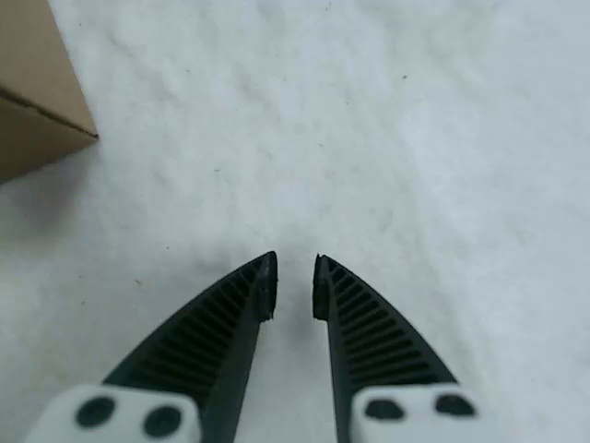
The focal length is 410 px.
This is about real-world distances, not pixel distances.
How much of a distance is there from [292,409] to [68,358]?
0.328 ft

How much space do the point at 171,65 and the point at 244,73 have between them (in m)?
0.035

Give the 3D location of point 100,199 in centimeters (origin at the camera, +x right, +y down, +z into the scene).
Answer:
(-9.2, -1.0, 18.9)

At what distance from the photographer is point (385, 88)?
20.0cm

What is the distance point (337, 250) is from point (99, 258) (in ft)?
0.351

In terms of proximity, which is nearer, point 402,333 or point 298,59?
point 402,333

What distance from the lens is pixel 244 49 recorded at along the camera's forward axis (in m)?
0.198

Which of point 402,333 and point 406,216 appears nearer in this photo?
point 402,333

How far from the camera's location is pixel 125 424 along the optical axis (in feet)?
0.223

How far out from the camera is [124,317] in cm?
18.4

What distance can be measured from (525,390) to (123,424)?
18.2 centimetres

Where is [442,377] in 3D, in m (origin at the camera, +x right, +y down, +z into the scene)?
(0.028, 0.031, 0.084)

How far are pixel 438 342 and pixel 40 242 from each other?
0.185 metres

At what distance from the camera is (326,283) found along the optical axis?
124mm

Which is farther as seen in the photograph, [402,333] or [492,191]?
[492,191]

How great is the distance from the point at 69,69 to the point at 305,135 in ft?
0.358

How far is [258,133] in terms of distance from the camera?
195 millimetres

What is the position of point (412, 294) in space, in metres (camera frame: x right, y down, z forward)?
(0.050, 0.033, 0.190)

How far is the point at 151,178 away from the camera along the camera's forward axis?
7.50 inches

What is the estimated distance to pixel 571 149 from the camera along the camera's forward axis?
20.1 centimetres

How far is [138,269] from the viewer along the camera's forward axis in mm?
186
